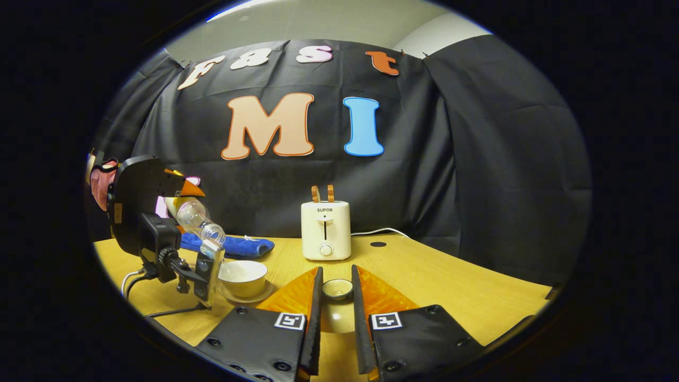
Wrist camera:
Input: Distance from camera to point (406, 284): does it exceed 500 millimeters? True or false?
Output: false
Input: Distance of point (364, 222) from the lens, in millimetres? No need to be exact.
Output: 689
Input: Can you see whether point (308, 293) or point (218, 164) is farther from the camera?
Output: point (218, 164)
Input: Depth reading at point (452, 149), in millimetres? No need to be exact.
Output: 662
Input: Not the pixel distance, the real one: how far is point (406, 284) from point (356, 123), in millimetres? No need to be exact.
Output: 663
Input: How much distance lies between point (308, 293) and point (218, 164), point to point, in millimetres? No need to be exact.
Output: 747
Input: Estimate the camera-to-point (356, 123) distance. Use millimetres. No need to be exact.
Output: 655
